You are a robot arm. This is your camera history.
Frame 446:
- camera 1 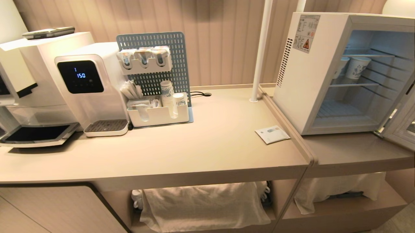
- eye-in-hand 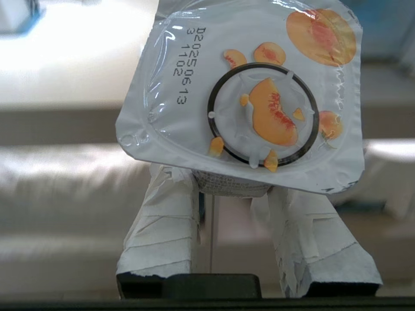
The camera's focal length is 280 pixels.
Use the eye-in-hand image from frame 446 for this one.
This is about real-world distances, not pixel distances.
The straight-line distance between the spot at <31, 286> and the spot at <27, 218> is 33.0 centimeters.
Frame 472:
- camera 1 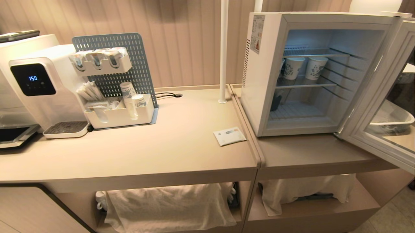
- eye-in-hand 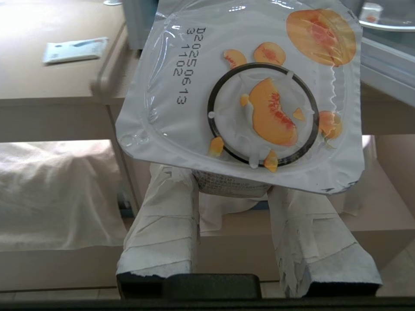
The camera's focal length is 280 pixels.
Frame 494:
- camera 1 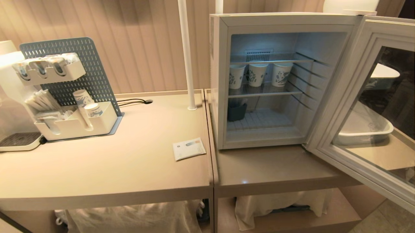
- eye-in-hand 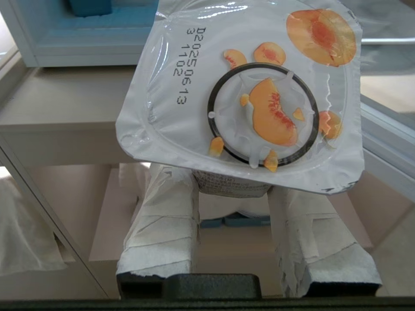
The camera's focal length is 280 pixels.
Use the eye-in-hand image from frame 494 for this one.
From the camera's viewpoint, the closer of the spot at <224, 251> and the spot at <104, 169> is the spot at <224, 251>.
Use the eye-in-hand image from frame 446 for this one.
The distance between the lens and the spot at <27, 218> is 80.0 centimeters.
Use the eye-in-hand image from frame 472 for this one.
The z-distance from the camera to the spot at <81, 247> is 80.7 centimeters.
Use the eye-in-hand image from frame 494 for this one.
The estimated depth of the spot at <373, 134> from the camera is 29.6 centimeters.
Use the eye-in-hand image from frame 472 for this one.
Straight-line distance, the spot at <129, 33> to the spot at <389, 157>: 92.3 centimeters.
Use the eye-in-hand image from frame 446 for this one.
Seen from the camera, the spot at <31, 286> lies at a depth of 96.4 centimeters.
